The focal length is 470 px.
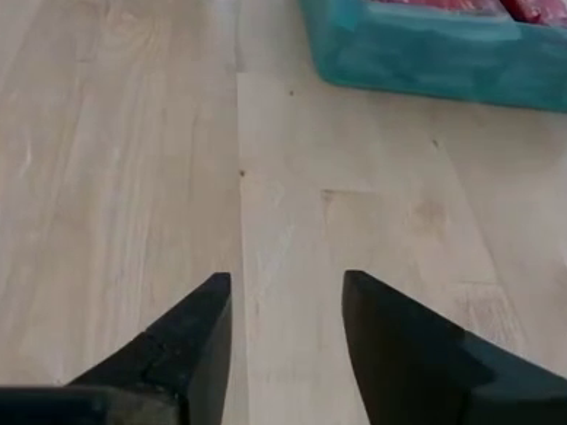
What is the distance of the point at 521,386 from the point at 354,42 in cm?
27.6

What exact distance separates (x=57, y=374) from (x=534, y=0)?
1.206 feet

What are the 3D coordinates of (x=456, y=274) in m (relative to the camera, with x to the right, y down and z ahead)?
(0.091, 0.033, 0.259)

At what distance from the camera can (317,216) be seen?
0.260 m

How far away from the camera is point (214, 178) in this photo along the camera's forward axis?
0.258 m

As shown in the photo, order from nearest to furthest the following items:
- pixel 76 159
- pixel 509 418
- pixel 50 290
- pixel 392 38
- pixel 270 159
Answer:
1. pixel 509 418
2. pixel 50 290
3. pixel 76 159
4. pixel 270 159
5. pixel 392 38

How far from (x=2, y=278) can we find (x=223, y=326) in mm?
157

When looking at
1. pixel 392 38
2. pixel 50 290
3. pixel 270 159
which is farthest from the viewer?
pixel 392 38

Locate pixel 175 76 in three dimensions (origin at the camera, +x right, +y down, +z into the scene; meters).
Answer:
(-0.071, -0.089, 0.301)

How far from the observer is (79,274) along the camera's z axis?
20.4cm

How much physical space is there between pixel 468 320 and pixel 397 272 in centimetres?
4.1

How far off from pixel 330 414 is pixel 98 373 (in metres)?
0.157

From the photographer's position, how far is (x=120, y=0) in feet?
1.110

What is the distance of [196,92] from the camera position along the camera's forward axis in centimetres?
29.6

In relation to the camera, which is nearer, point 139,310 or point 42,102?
point 139,310

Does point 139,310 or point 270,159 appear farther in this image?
point 270,159

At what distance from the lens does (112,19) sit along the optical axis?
322 mm

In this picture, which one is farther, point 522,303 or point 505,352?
point 522,303

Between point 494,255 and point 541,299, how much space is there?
3.1 cm

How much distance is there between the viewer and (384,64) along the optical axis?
0.321m

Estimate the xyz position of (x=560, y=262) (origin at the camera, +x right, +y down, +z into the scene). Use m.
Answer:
(0.157, 0.029, 0.283)

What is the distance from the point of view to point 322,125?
0.306 m

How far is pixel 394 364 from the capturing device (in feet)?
0.261
